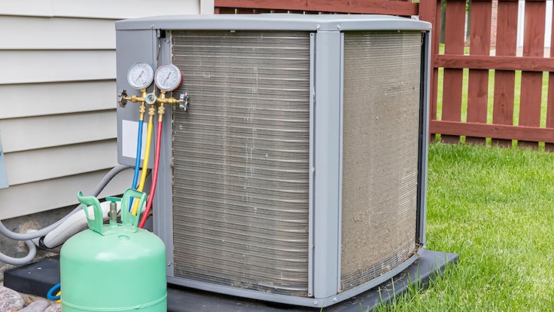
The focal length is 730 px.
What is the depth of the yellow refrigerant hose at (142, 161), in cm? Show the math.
Endpoints: (149, 108), (143, 203)
Real span ≈ 31.7 cm
Span in pixels = √((149 - 143)² + (203 - 108)²) = 95 px
Distance from the camera = focal length · real span / span in pixels = 730 · 31.7 / 95 = 243.6 cm
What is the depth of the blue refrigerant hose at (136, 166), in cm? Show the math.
Endpoints: (142, 120), (132, 212)
Real span ≈ 31.5 cm
Span in pixels = √((142 - 132)² + (212 - 120)²) = 93 px
Distance from the camera = focal length · real span / span in pixels = 730 · 31.5 / 93 = 247.3 cm
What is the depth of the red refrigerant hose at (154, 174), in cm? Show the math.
Endpoints: (162, 121), (142, 228)
Real span ≈ 36.6 cm
Span in pixels = √((162 - 142)² + (228 - 121)²) = 109 px
Distance from the camera = focal length · real span / span in pixels = 730 · 36.6 / 109 = 245.1 cm
